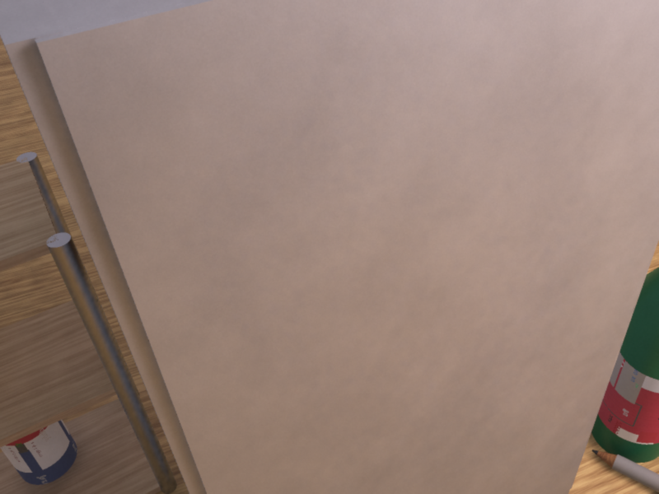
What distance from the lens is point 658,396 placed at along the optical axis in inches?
26.36

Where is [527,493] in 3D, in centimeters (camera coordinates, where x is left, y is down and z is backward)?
(-20.7, 25.8, -65.4)

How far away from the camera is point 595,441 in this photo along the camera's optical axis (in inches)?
30.57

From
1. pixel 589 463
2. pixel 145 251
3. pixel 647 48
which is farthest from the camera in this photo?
pixel 589 463

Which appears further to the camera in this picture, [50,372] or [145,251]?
[50,372]

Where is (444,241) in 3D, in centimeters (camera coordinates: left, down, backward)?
(-6.4, -0.3, -35.0)

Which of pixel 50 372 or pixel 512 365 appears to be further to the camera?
pixel 50 372

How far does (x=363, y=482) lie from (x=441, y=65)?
31.1 centimetres

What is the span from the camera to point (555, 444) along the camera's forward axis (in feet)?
2.018

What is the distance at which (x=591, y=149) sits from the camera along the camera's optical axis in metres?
0.372

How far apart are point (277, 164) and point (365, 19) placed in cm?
6.8

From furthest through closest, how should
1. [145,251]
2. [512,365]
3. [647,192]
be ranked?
[512,365] > [647,192] > [145,251]

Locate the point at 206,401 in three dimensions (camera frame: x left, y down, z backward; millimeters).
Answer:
(64, 80, -323)

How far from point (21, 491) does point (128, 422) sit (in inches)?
5.69

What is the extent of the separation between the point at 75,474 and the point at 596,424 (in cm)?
64.8

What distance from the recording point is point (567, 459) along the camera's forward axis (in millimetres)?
657

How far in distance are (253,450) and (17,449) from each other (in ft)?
1.575

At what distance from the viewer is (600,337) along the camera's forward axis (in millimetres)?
528

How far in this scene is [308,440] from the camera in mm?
391

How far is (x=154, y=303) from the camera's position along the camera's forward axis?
271 mm

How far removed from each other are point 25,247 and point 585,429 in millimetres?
555

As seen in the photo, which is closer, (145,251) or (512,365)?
(145,251)

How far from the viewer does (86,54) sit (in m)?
0.202
